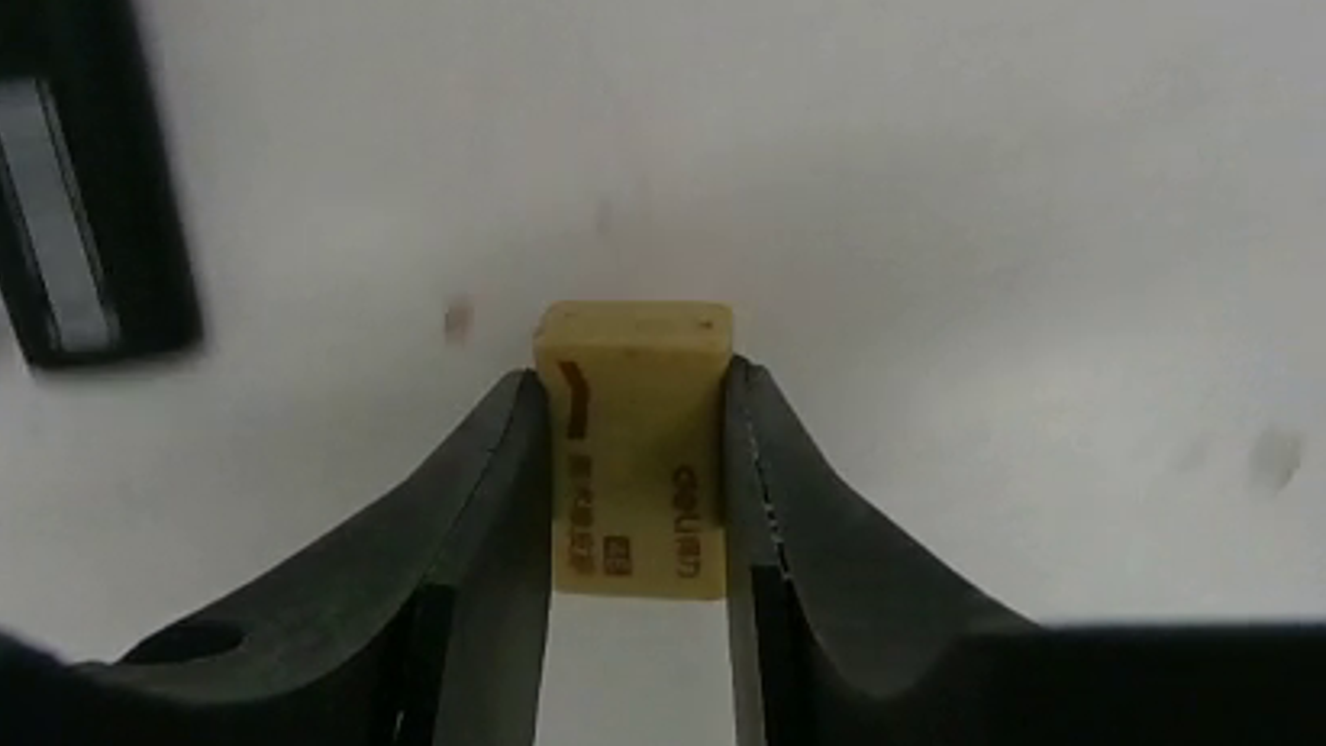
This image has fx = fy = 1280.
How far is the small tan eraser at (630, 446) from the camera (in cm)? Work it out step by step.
Actual size ~ 3.1 cm
Endpoints: (627, 590), (635, 303)
Apparent size = sqrt((635 - 627)**2 + (590 - 303)**2) = 287 px
Distance from the camera = focal length * actual size / apparent size = 1280 * 3.1 / 287 = 13.8 cm
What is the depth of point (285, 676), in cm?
6.4
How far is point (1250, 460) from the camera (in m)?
0.164
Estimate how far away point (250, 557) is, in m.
0.178
